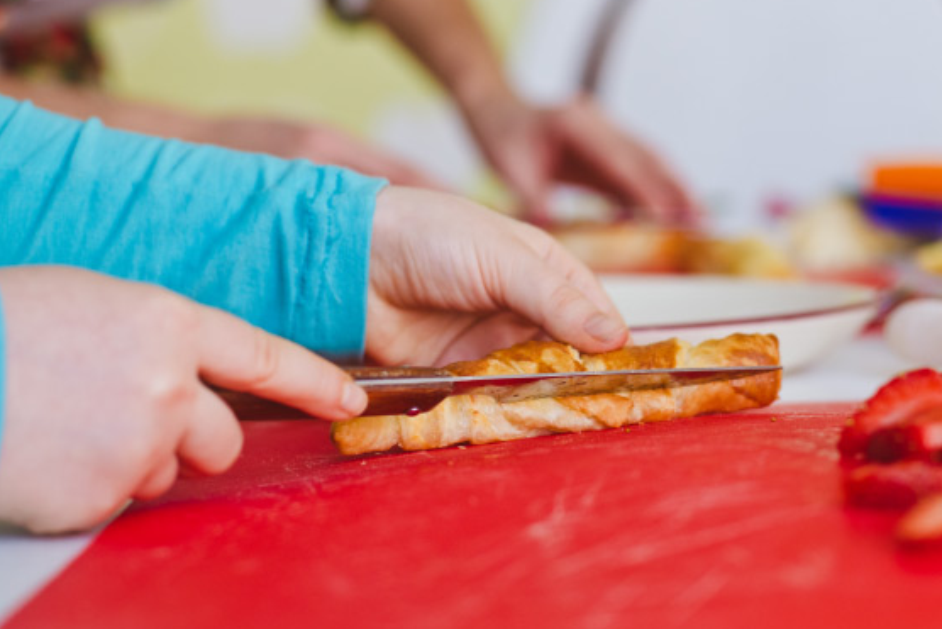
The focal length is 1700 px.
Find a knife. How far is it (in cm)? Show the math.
Position in the image: (443, 385)
Edge pixels: (224, 400), (778, 370)
Span in pixels = sqrt((778 - 224)**2 + (400 - 370)**2) = 555 px
Physical span ~ 16.6 cm
Depth = focal length * physical span / span in pixels = 1700 * 16.6 / 555 = 50.8 cm
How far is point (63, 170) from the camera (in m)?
0.56
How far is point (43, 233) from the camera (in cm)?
55.4
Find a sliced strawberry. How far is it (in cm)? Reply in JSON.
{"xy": [910, 482], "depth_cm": 43.9}
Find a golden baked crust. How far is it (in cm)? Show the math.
Position in the image: (575, 409)
Edge pixels: (331, 433), (778, 361)
Span in pixels = sqrt((778 - 331)**2 + (433 - 361)**2) = 453 px
Physical span ~ 14.2 cm
Depth = focal length * physical span / span in pixels = 1700 * 14.2 / 453 = 53.3 cm
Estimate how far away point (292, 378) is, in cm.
47.4
